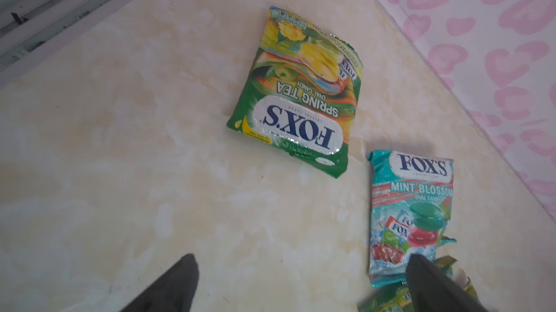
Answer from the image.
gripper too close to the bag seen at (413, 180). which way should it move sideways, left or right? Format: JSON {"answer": "left"}
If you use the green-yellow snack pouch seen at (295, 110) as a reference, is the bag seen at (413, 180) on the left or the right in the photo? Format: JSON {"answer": "right"}
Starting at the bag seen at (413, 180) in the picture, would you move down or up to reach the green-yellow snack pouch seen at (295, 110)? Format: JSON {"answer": "up"}
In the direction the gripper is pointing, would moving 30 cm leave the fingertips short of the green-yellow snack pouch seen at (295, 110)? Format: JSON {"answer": false}
